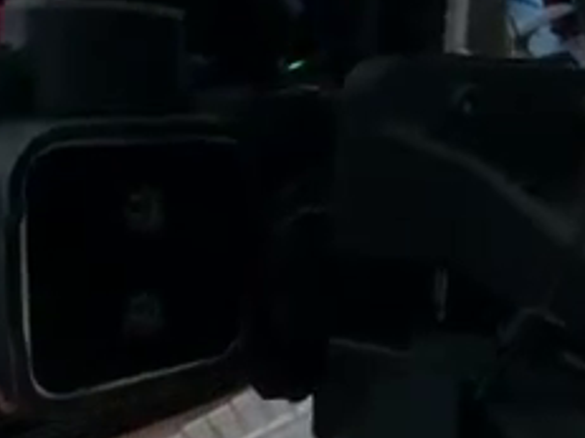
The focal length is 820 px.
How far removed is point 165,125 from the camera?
0.478ft

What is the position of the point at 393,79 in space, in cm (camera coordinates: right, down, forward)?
(1.6, -2.2, 12.9)

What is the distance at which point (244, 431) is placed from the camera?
422 mm

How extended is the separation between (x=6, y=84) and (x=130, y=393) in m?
0.057

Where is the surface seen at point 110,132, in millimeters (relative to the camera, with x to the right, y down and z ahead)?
(-30, -14, 140)

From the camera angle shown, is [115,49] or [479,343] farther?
[115,49]

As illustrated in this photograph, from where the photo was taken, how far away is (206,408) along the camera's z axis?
1.760 feet

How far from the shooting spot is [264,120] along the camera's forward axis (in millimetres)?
153

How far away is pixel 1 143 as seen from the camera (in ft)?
0.449

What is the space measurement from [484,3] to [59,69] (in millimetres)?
74

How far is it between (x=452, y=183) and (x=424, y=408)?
50 millimetres

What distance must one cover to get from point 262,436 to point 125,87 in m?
0.277

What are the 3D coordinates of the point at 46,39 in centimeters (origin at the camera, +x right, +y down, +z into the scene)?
(-4.1, -3.0, 14.4)

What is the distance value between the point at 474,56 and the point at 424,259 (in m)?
0.035

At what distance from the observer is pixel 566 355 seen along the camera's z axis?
0.357 feet

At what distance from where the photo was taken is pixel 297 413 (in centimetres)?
39.5

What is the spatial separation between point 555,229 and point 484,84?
1.22 inches

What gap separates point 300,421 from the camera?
15.54 inches

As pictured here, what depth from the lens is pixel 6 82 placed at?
0.476 ft
